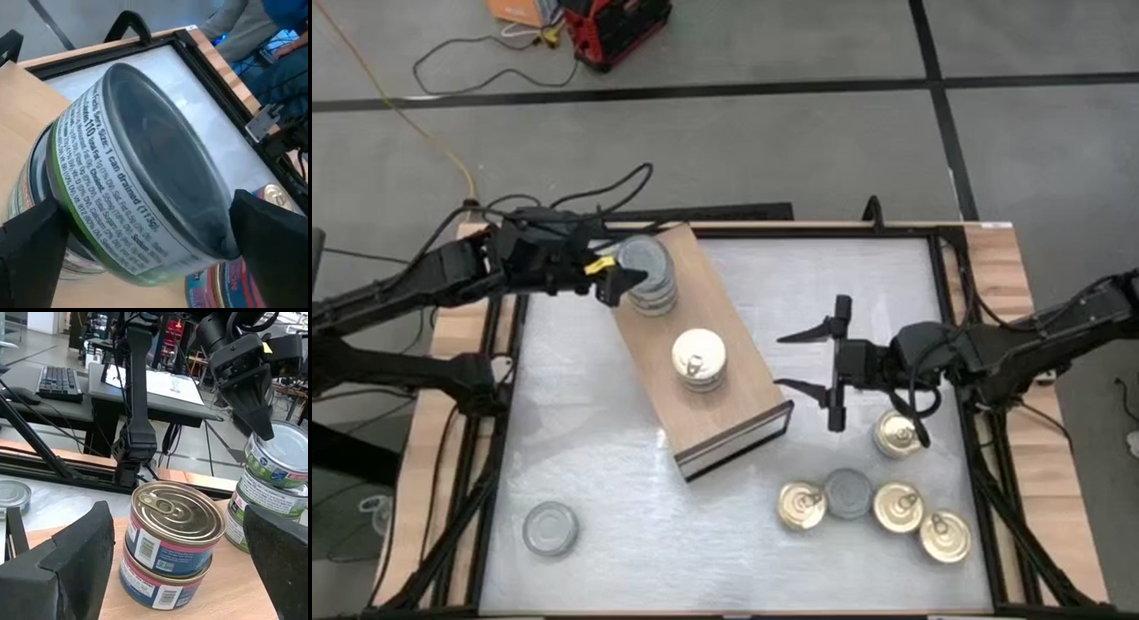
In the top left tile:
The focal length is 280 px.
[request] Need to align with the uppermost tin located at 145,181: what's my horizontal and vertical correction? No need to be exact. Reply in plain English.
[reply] I'd say 0 cm to the left and 2 cm up.
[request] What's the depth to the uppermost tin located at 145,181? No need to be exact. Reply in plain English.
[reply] Its depth is about 8 cm.
